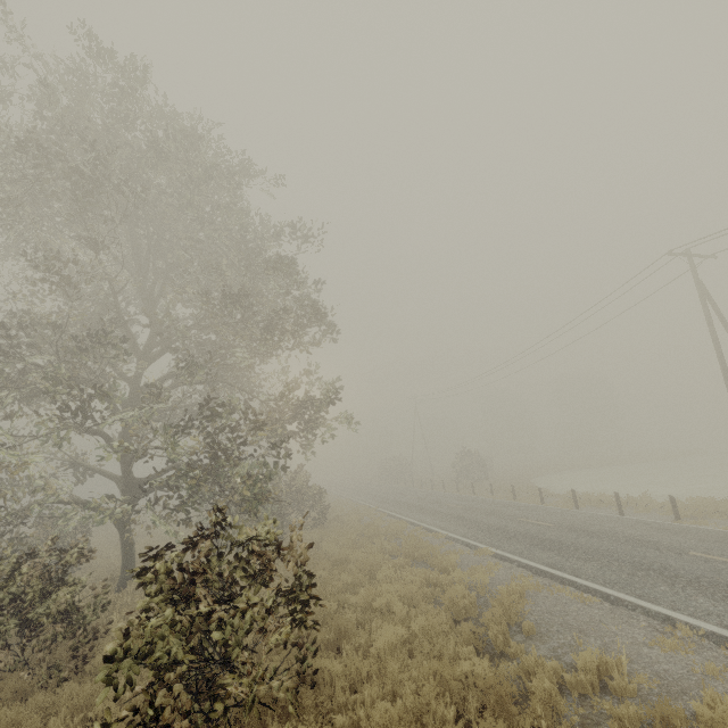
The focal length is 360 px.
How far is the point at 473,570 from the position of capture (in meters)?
11.0

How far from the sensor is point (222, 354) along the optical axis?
50.4ft

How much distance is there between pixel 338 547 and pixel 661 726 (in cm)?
1157

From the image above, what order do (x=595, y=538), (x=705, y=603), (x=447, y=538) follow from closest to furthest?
(x=705, y=603)
(x=595, y=538)
(x=447, y=538)

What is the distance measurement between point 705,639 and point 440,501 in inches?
778

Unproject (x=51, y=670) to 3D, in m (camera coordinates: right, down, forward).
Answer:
(-6.86, 6.74, 8.00)

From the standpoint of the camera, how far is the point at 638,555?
1032cm

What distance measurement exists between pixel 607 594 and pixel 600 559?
2.40 meters

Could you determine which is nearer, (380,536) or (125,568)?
(125,568)

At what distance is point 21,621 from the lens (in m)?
7.16

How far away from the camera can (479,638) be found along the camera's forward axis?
24.3ft

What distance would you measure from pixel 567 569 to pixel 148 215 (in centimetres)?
1866

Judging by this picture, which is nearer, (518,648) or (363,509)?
(518,648)

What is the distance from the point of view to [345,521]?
71.9ft

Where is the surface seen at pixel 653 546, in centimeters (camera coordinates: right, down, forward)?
(870, 549, 1094)

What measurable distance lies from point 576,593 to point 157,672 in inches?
349

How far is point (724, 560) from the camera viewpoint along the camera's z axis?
9289 millimetres

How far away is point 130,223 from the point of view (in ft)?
49.7

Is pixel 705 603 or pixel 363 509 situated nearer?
pixel 705 603

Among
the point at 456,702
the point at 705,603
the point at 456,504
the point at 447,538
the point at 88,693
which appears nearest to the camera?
the point at 456,702
